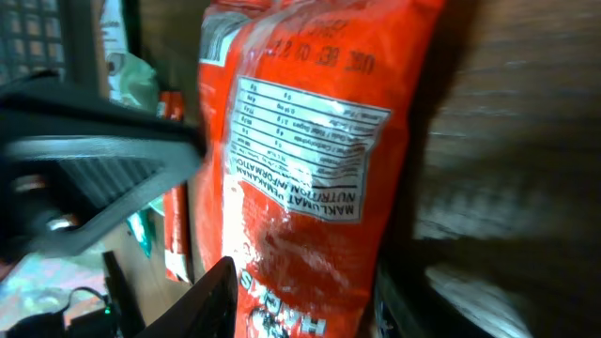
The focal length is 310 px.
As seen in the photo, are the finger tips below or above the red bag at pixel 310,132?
below
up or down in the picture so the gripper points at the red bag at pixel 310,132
up
